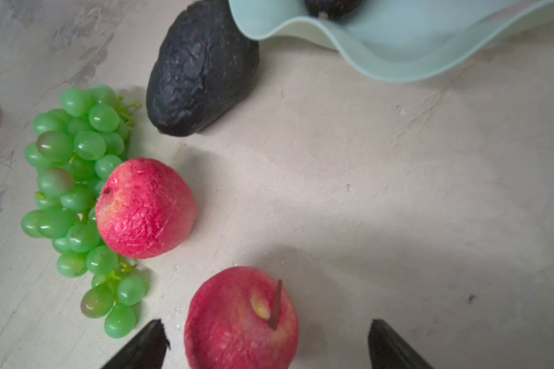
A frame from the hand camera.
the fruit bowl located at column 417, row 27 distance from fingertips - 0.18 m
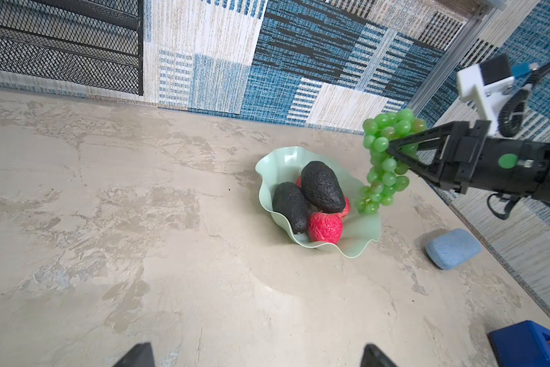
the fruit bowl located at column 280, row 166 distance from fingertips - 0.40 m
